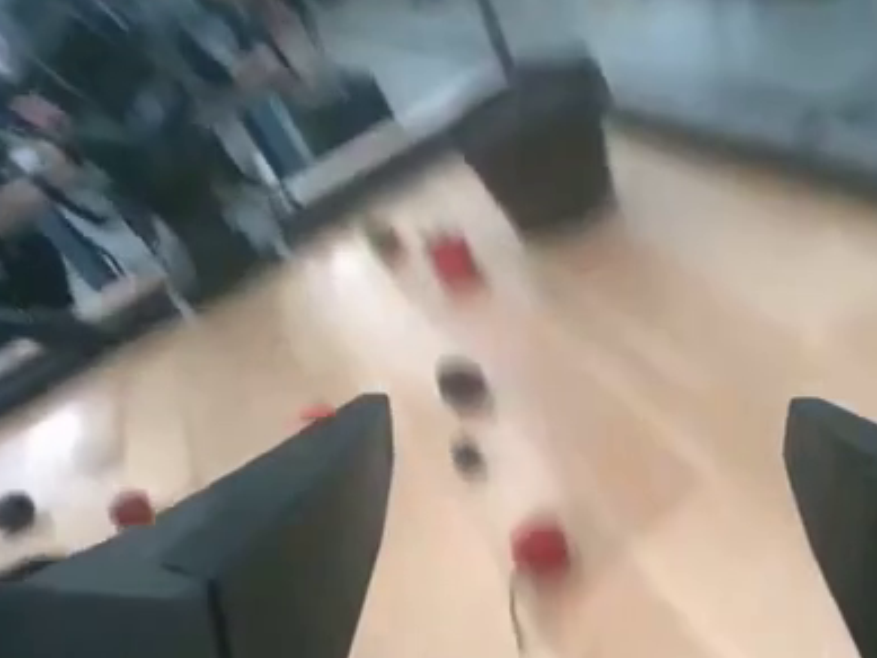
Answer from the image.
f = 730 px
From the fingertips, how would one move along the gripper's axes to arrive at the red berry located at (539, 548)? 0.4 inches to the left, then 5.8 inches down, then 6.5 inches forward.
